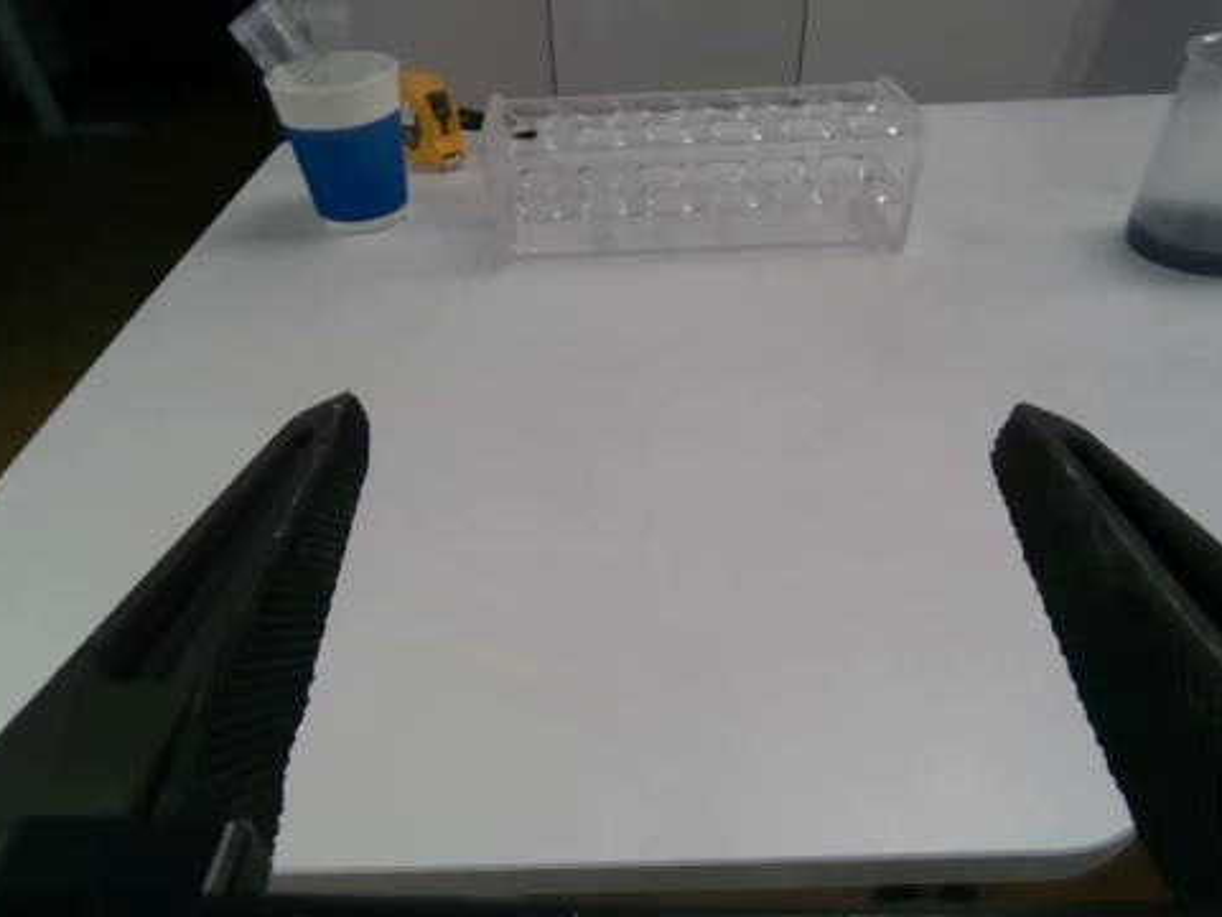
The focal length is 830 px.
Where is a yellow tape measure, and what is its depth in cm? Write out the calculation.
Pixel: (434, 141)
Opposite edges: (429, 73), (436, 170)
Apparent size = √((436 − 429)² + (170 − 73)²) = 97 px
Real size ≈ 6.5 cm
Distance from the camera = focal length × real size / apparent size = 830 × 6.5 / 97 = 55.6 cm
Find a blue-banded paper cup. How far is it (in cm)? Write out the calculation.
Pixel: (339, 105)
Opposite edges: (326, 54), (377, 228)
Apparent size = √((377 − 326)² + (228 − 54)²) = 181 px
Real size ≈ 10.7 cm
Distance from the camera = focal length × real size / apparent size = 830 × 10.7 / 181 = 49.1 cm
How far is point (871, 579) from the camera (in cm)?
28.4
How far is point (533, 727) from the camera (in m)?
0.247
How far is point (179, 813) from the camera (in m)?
0.066
